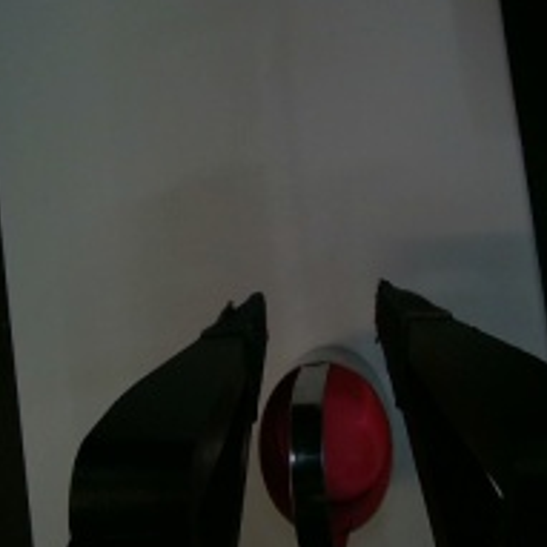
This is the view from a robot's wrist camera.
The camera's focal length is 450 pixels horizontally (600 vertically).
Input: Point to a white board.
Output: 247,95
